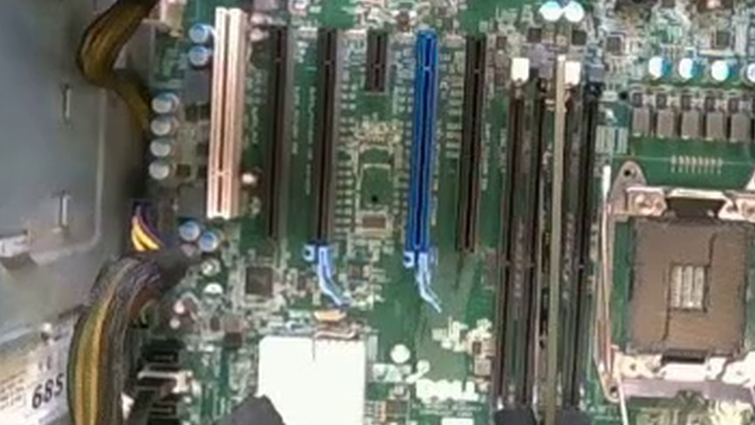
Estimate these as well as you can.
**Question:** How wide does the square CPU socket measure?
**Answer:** 4.9 centimetres

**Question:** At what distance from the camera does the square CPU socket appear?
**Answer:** 35.8 centimetres

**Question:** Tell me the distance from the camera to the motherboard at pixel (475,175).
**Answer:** 35.2 centimetres

